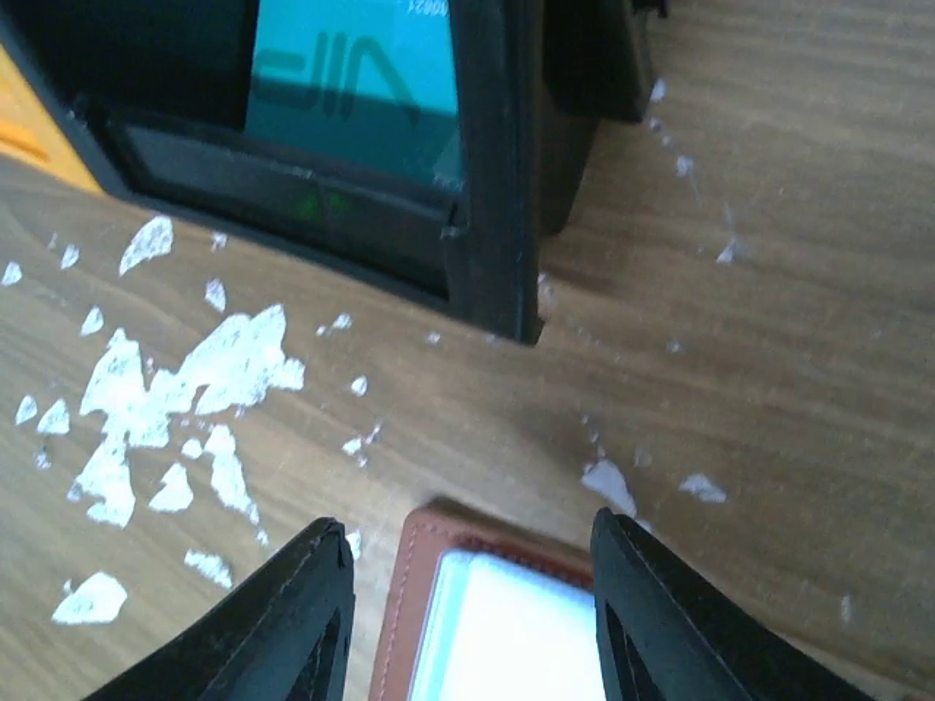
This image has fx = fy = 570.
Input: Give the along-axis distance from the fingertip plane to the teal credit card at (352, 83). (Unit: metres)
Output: Around 0.086 m.
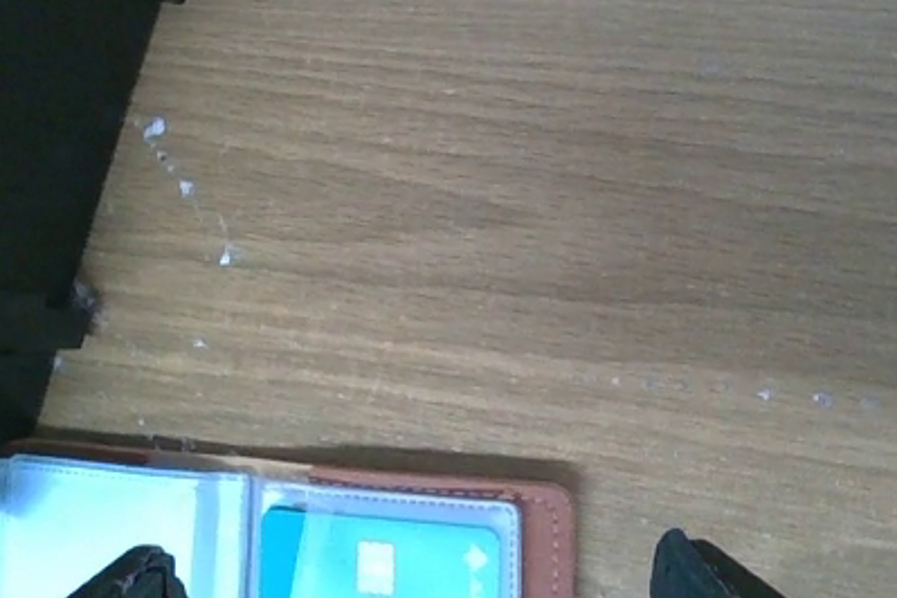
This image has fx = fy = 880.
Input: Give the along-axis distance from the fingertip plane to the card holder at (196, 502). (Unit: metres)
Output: Around 0.088 m.
